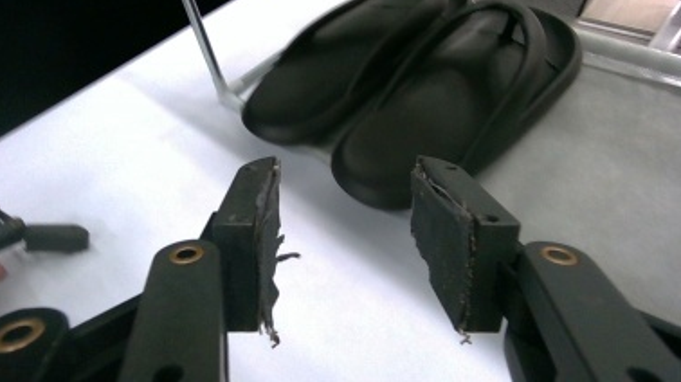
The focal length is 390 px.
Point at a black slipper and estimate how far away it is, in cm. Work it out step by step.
Position in the image: (481, 78)
Opposite edges: (406, 57), (500, 152)
Size in pixels = √((500 − 406)² + (152 − 57)²) = 134 px
Physical size ≈ 10.0 cm
Distance from the camera = focal length × physical size ÷ size in pixels = 390 × 10.0 ÷ 134 = 29.1 cm
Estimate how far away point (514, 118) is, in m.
0.275
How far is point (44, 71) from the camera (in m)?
0.791
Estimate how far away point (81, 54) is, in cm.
81.9
